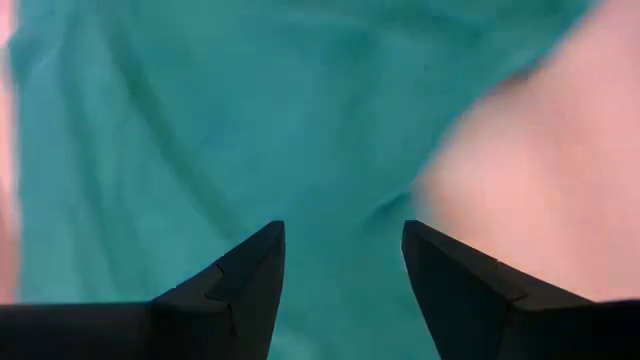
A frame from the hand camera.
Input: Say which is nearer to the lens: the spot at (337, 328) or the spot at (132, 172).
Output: The spot at (337, 328)
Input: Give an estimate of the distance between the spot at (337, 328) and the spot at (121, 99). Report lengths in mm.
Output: About 210 mm
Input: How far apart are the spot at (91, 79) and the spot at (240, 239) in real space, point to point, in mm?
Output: About 162 mm
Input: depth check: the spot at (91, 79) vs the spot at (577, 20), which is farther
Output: The spot at (91, 79)
